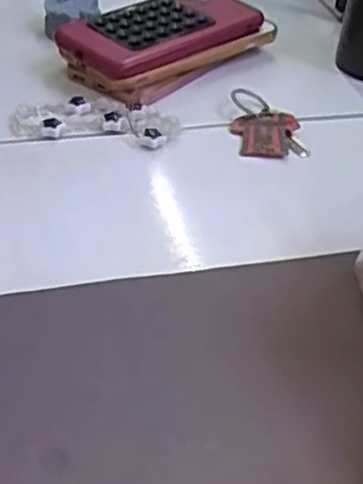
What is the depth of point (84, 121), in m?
0.443
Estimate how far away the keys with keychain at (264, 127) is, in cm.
45.1
